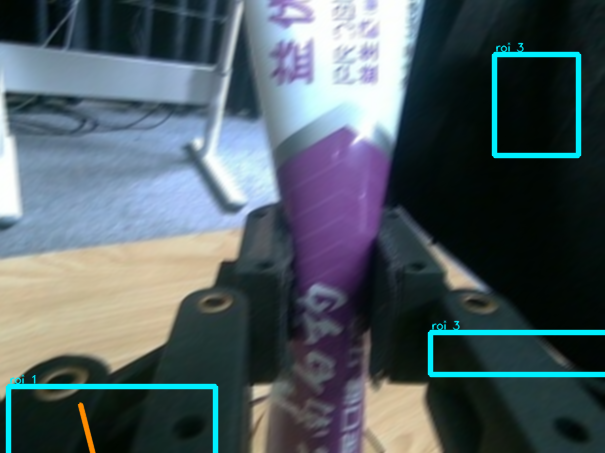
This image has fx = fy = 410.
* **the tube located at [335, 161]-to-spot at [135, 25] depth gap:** 168.4 centimetres
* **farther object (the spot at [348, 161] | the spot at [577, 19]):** the spot at [577, 19]
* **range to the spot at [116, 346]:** 28.1 centimetres
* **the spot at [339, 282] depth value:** 9.0 centimetres
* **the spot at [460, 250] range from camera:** 141.2 centimetres
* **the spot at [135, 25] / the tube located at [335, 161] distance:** 203.9 centimetres
